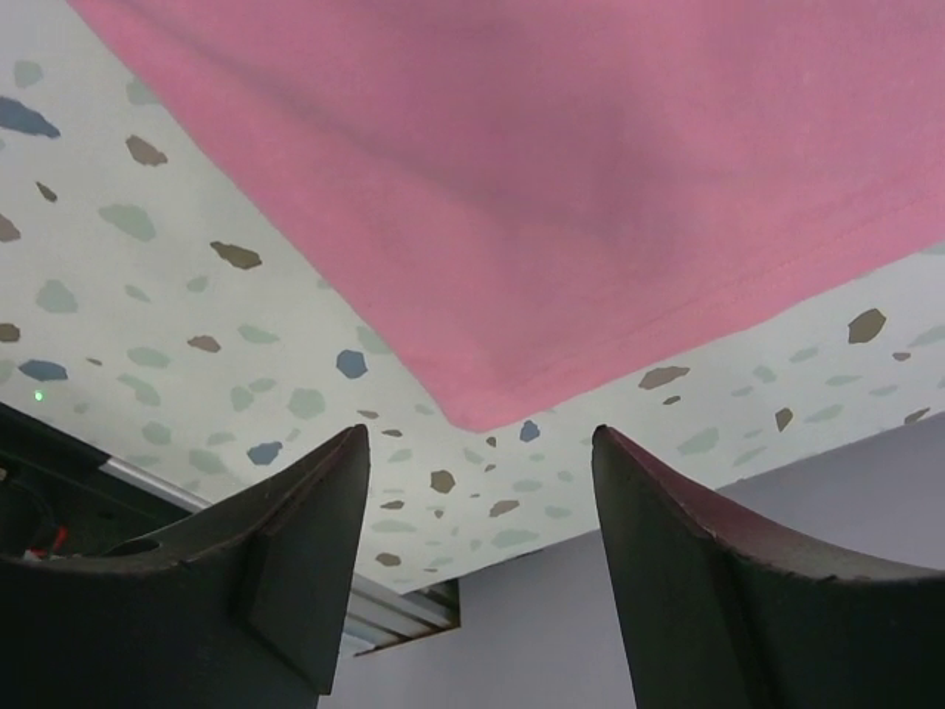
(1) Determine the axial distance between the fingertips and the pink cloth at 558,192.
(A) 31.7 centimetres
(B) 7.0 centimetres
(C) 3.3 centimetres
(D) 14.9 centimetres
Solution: (B) 7.0 centimetres
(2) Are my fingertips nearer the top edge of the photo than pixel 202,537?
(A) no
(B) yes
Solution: (B) yes
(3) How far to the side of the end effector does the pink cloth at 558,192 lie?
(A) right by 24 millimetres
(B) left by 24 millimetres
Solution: (A) right by 24 millimetres
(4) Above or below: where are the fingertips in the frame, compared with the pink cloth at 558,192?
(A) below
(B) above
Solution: (A) below
